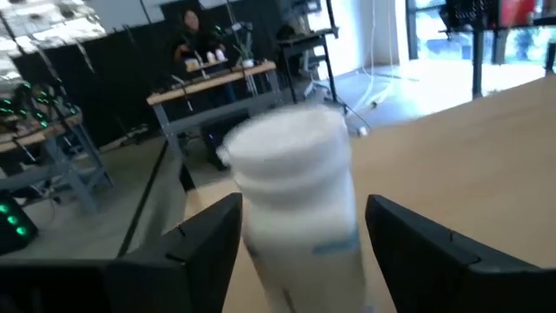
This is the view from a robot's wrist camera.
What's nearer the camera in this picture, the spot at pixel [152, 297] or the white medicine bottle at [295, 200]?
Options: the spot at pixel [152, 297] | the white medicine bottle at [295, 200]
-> the spot at pixel [152, 297]
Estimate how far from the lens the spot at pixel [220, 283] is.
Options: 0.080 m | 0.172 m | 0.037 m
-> 0.080 m
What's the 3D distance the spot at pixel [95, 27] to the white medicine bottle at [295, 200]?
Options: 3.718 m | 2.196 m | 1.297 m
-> 3.718 m
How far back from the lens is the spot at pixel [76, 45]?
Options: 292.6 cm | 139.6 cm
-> 292.6 cm
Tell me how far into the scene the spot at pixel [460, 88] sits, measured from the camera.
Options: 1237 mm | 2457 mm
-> 2457 mm
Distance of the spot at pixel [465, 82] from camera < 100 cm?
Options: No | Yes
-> No
